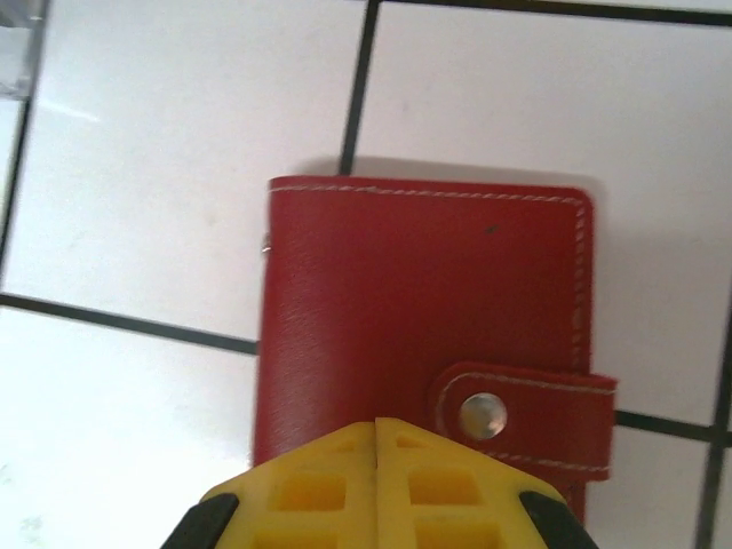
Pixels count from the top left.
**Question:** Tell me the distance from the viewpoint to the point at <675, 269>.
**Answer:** Approximately 10.8 centimeters

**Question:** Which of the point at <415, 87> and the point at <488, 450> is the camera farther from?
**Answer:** The point at <415, 87>

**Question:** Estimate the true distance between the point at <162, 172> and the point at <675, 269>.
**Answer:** Approximately 13.7 centimeters

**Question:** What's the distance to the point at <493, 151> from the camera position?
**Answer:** Approximately 11.5 centimeters

